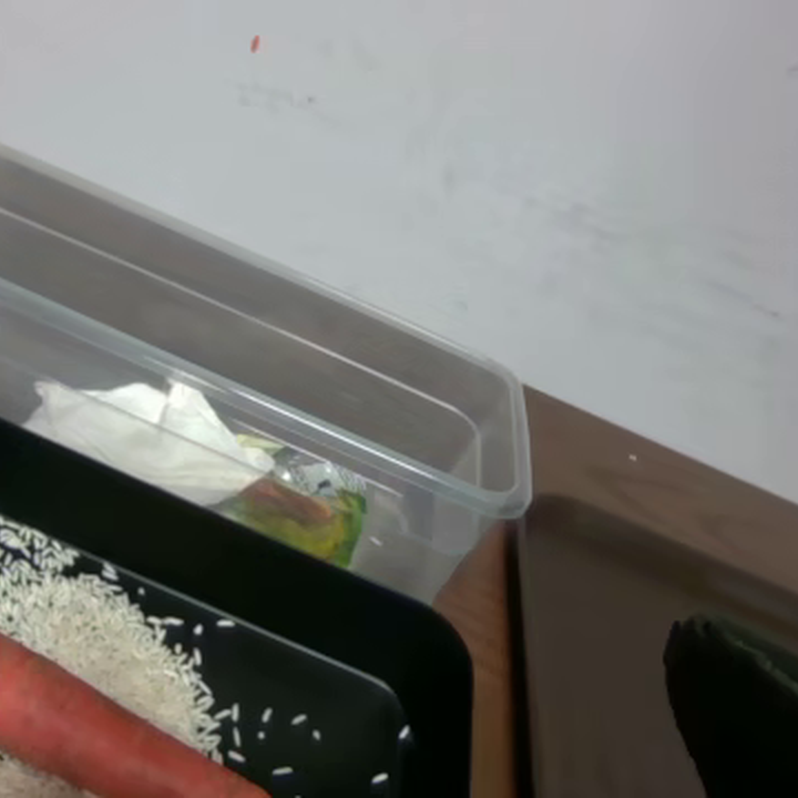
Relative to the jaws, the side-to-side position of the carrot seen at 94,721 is 7.0 centimetres to the left.
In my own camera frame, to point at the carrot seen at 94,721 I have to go down.
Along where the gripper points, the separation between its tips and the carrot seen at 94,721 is 8.0 centimetres.
